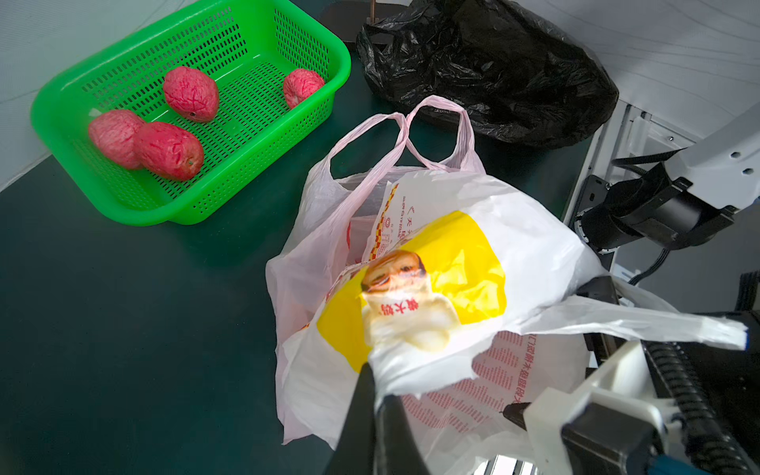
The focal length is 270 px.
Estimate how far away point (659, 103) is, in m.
0.503
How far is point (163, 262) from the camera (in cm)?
36.3
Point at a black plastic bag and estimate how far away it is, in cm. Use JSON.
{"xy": [481, 53], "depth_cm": 42.7}
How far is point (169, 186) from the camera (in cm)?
39.5
